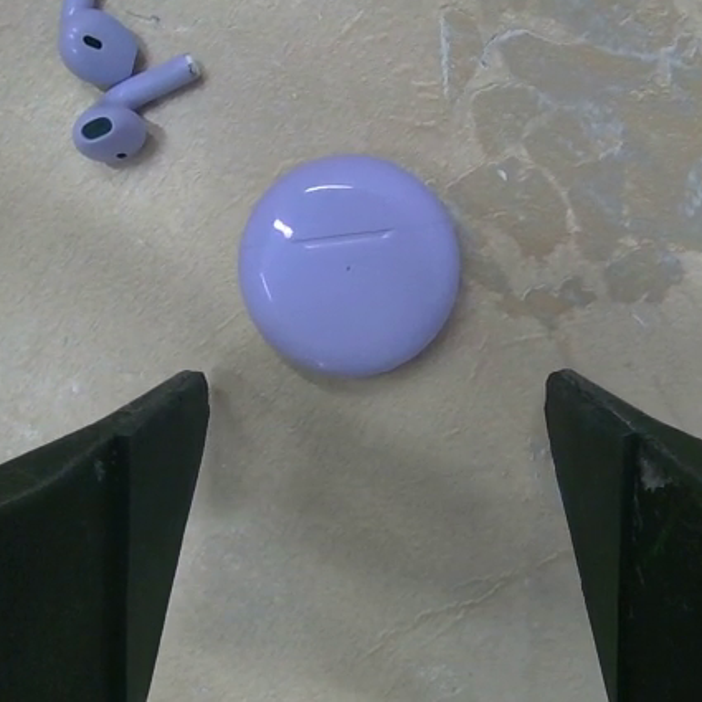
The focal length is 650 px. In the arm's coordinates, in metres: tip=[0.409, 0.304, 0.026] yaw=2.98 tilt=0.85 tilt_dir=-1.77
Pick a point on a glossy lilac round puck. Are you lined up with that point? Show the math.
Glossy lilac round puck: pixel (349, 263)
Where the gripper would land if lowered vertically: (375, 383)
Offset right in the picture ≈ -0.005 m
Offset up in the picture ≈ 0.027 m
Picture right, in the arm's axes = (cos(yaw), sin(yaw)) = (cos(2.98), sin(2.98)) = (-0.987, 0.161)
Picture up, in the arm's axes = (-sin(yaw), cos(yaw)) = (-0.161, -0.987)
Move = offset right × picture right + offset up × picture up = -0.005 × (-0.987, 0.161) + 0.027 × (-0.161, -0.987) = (0.001, -0.027) m
New position = tip + move = (0.409, 0.304) + (0.001, -0.027) = (0.410, 0.277) m
Distance to move = √(0.001² + (-0.027)²) = 0.027 m
Lined up (within 0.02 m)? 0.027 ≥ 0.02, so no
